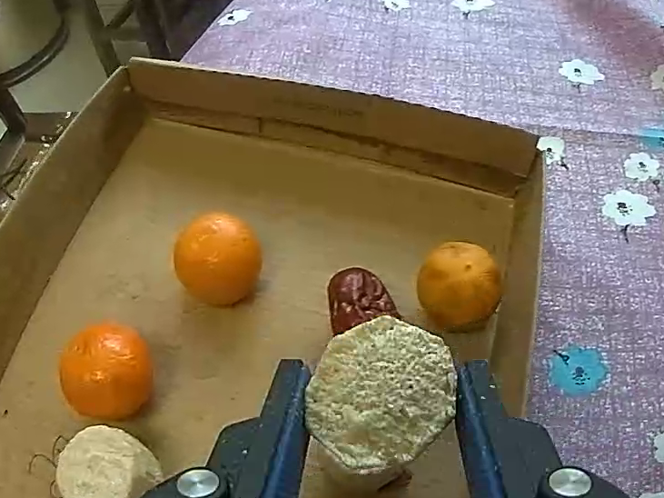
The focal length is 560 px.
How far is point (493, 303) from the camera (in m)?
0.20
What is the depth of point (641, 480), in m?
0.18
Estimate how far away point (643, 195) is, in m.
0.26
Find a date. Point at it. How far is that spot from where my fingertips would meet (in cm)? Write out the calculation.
Where the fingertips would meet: at (383, 375), depth ≈ 13.1 cm
Date: at (358, 296), depth ≈ 19.7 cm
Forward = object depth - fingertip depth = 19.7 - 13.1 = 6.6 cm
Right of the fingertips ≈ -0.9 cm
Down from the fingertips ≈ -1.1 cm
Distance = √(forward² + right² + down²) = √(6.6² + (-0.9)² + (-1.1)²) = 6.8 cm
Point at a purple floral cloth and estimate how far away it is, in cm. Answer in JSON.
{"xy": [595, 9], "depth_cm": 33.0}
